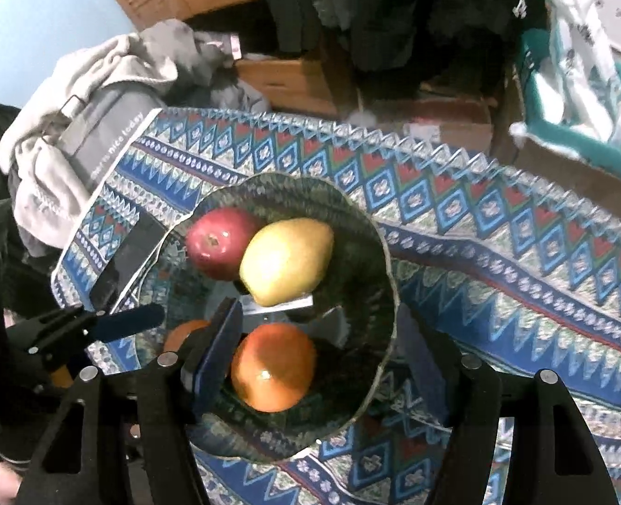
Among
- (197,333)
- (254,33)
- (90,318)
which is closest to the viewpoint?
(197,333)

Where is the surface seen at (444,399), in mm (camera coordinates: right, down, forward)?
(35, 40, 63)

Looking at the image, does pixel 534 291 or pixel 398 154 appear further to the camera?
pixel 398 154

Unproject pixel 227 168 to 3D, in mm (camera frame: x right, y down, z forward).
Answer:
(-102, -102, 332)

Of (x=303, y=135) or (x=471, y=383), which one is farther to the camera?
(x=303, y=135)

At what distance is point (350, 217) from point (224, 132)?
231 millimetres

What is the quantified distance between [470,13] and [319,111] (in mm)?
532

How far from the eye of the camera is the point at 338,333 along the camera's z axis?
0.727ft

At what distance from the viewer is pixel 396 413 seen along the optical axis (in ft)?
0.54

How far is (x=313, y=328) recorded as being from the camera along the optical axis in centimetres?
23.1

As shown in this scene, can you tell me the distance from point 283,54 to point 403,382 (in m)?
0.82

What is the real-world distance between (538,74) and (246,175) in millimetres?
434

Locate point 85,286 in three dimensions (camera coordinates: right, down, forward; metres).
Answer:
(-0.345, 0.060, 0.342)

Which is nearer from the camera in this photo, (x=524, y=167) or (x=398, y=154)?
(x=398, y=154)

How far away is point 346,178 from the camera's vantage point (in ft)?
0.88

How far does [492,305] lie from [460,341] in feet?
0.12

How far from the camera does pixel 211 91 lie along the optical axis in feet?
2.28

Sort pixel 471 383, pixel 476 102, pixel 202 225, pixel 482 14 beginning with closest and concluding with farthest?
pixel 471 383 → pixel 202 225 → pixel 482 14 → pixel 476 102

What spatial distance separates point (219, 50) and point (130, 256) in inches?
24.82

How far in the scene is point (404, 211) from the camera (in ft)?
0.79

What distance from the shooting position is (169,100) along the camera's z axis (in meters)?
0.60

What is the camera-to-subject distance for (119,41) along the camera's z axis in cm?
35.4

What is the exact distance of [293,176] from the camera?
241mm
